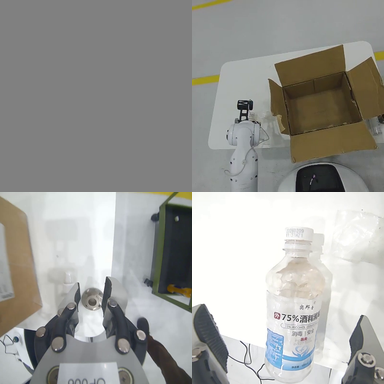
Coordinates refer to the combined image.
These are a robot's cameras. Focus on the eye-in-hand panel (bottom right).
1. Not the length, the width: how wide is the alcohol disinfectant bottle located at (x=295, y=305) (centimetres)?
5.9 centimetres
2. Check the length of the alcohol disinfectant bottle located at (x=295, y=305). I need it in centimetres.
17.6 centimetres
